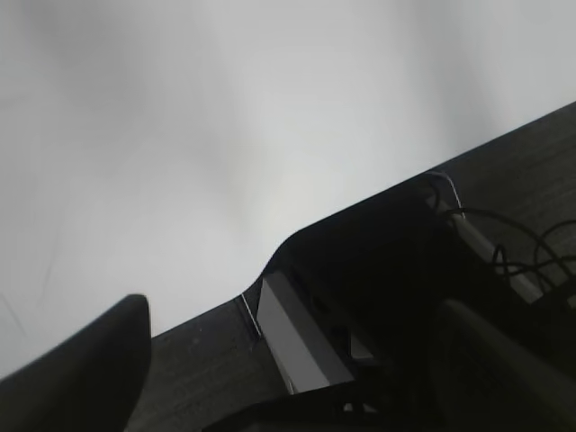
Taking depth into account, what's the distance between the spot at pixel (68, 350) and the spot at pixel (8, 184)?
9.6 inches

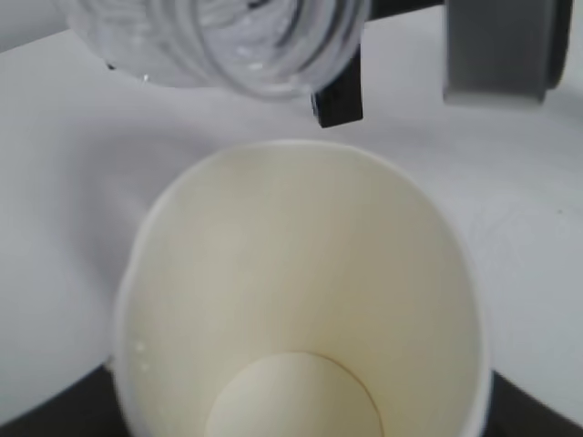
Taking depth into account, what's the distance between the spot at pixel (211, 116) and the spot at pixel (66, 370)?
7.7 inches

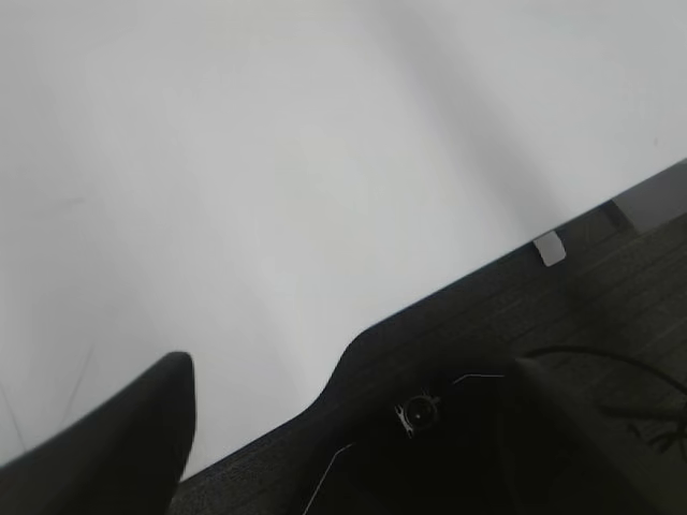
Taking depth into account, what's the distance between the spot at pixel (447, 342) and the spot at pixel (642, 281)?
19.3 inches

